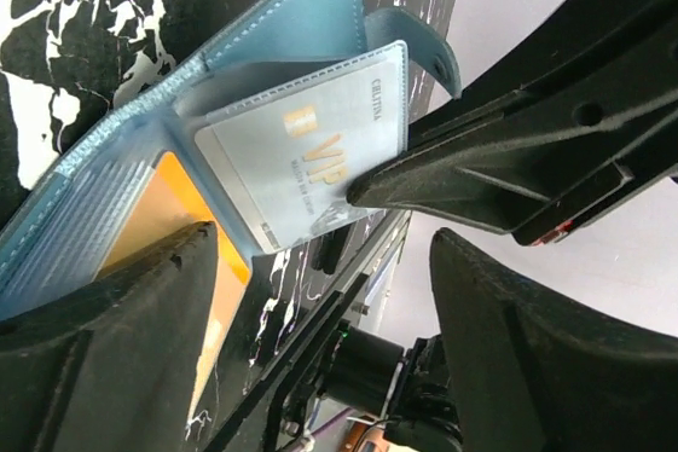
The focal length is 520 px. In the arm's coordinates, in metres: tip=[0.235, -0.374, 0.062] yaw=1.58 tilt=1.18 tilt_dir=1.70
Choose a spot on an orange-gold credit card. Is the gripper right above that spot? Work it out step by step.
Orange-gold credit card: at (173, 206)
Spot straight below the gripper: (229, 206)
Error right in the image ≈ -0.020 m
Error up in the image ≈ 0.018 m
Image right, in the arm's axes = (cos(yaw), sin(yaw)) = (cos(1.58), sin(1.58)) = (-0.009, 1.000)
Image up, in the arm's axes = (-sin(yaw), cos(yaw)) = (-1.000, -0.009)
Move = error right · image right + error up · image up = -0.020 · (-0.009, 1.000) + 0.018 · (-1.000, -0.009) = (-0.018, -0.020) m
Target = tip + move = (0.235, -0.374) + (-0.018, -0.020) = (0.217, -0.394) m
Length of the move = √((-0.018)² + (-0.020)²) = 0.027 m
Lined up (within 0.02 m)? 0.027 ≥ 0.02, so no
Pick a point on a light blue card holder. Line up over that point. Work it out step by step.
Light blue card holder: at (305, 30)
Spot straight below the gripper: (229, 206)
Error right in the image ≈ 0.033 m
Error up in the image ≈ 0.044 m
Image right, in the arm's axes = (cos(yaw), sin(yaw)) = (cos(1.58), sin(1.58)) = (-0.009, 1.000)
Image up, in the arm's axes = (-sin(yaw), cos(yaw)) = (-1.000, -0.009)
Move = error right · image right + error up · image up = 0.033 · (-0.009, 1.000) + 0.044 · (-1.000, -0.009) = (-0.044, 0.033) m
Target = tip + move = (0.235, -0.374) + (-0.044, 0.033) = (0.191, -0.341) m
Length of the move = √((-0.044)² + 0.033²) = 0.055 m
Lined up already (within 0.02 m)? 0.055 ≥ 0.02, so no
